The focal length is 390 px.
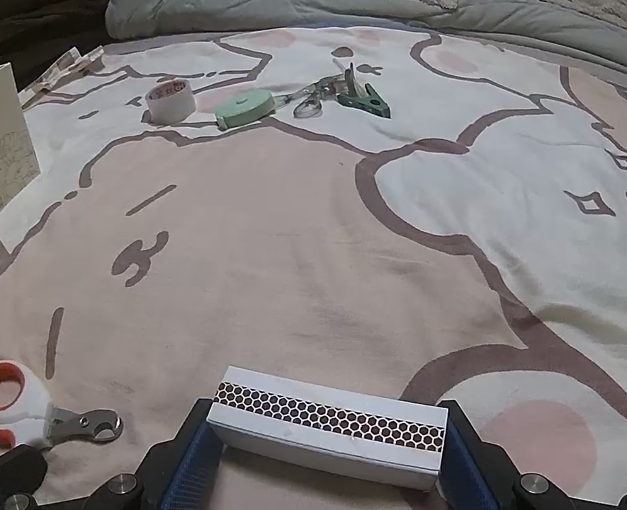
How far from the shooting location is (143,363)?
13.0cm

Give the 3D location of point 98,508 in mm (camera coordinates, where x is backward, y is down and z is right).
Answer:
(-58, 50, -45)

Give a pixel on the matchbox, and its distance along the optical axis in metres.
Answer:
[328, 428], 0.092 metres

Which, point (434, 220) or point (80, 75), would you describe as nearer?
point (434, 220)

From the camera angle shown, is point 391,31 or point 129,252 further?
point 391,31

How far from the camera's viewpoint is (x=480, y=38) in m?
0.622

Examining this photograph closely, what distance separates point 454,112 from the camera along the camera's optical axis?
11.19 inches

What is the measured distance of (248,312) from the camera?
5.71 inches

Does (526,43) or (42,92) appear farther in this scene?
(526,43)

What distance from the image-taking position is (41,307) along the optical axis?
0.528ft

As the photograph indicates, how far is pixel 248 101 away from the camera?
0.983 ft

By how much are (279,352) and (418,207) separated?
103 mm

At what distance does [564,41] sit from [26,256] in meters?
0.875

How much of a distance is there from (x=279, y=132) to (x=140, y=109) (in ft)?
0.635

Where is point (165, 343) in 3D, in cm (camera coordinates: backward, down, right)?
(-13.7, 3.2, -5.6)

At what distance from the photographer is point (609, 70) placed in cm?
52.9

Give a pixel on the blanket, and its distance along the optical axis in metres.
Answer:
(325, 265), 0.161 metres

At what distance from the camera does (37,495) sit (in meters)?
0.092

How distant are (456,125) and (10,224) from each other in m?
0.341
